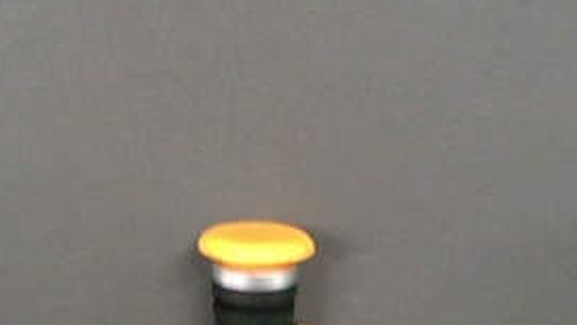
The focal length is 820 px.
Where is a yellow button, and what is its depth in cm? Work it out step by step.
Position in the image: (235, 243)
Endpoints: (199, 244), (313, 244)
Span in pixels = 313 - 199 = 114 px
Actual span ≈ 3.8 cm
Distance from the camera = focal length · actual span / span in pixels = 820 · 3.8 / 114 = 27.3 cm
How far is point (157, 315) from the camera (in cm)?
30.3
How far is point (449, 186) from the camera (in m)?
0.29
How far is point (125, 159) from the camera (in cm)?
29.6
